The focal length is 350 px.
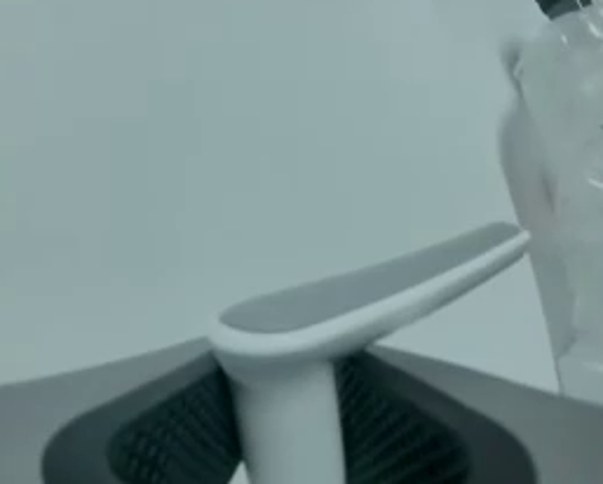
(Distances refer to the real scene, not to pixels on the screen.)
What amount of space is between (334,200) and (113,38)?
10.51 inches

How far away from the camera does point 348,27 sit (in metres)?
0.290

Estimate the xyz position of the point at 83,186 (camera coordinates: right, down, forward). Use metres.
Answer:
(-0.193, -0.041, 0.282)

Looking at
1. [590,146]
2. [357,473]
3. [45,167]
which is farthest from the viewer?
[590,146]

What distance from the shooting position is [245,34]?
0.940 feet

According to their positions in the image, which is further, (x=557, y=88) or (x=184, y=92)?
(x=557, y=88)

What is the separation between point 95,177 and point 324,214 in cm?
20.3

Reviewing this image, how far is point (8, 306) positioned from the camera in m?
0.280

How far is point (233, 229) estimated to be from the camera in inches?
11.25

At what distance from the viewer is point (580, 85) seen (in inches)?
14.24

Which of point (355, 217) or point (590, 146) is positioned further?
point (590, 146)

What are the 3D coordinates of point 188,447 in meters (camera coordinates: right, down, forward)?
(-0.025, 0.047, 0.077)

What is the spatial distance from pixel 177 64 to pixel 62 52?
0.133 metres

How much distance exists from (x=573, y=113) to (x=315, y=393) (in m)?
0.504

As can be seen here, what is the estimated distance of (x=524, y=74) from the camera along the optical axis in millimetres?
449

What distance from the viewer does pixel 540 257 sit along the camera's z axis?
0.530m

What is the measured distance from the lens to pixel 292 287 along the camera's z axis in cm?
28.1

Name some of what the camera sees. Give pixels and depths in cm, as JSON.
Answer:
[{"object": "grey top grip", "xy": [289, 445], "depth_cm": 8.8}]
